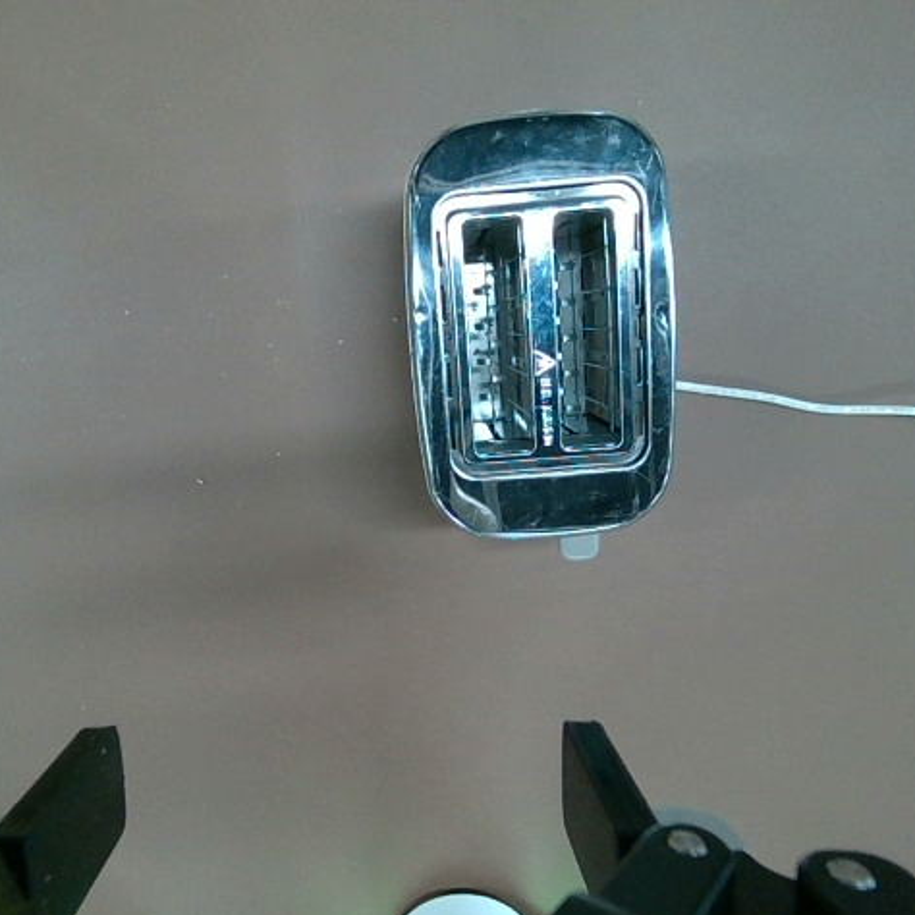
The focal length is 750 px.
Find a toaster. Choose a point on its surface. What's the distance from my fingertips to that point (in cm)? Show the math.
Where the fingertips would meet: at (343, 738), depth ≈ 16.4 cm
Toaster: at (543, 319), depth ≈ 43.7 cm
Forward = object depth - fingertip depth = 43.7 - 16.4 = 27.3 cm
Right of the fingertips ≈ 9.9 cm
Down from the fingertips ≈ -14.6 cm
Distance = √(forward² + right² + down²) = √(27.3² + 9.9² + (-14.6)²) = 32.5 cm
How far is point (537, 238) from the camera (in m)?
0.431
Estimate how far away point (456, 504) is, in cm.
46.4
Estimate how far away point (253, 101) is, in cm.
59.5
